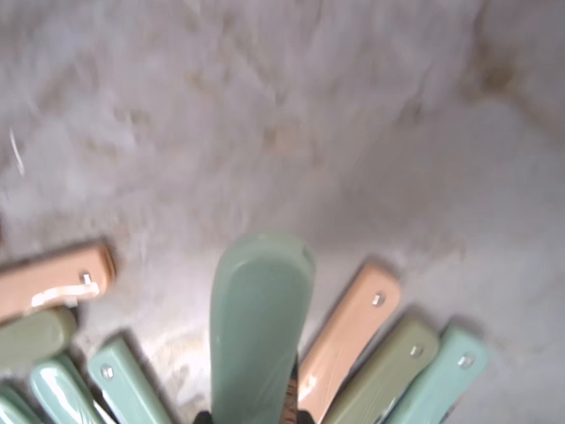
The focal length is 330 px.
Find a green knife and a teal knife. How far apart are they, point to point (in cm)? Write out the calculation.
Green knife: at (407, 350), depth ~ 15.3 cm
Teal knife: at (262, 286), depth ~ 6.9 cm
Offset in the image plane ~ 8.1 cm
Depth offset = 15.3 - 6.9 = 8.4 cm
Total distance = sqrt(offset in the image plane**2 + depth offset**2) = sqrt(8.1**2 + 8.4**2) = 11.7 cm
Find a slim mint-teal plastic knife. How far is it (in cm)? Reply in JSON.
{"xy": [417, 415], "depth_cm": 15.9}
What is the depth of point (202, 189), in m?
0.152
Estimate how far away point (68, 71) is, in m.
0.144
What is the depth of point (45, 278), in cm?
15.3
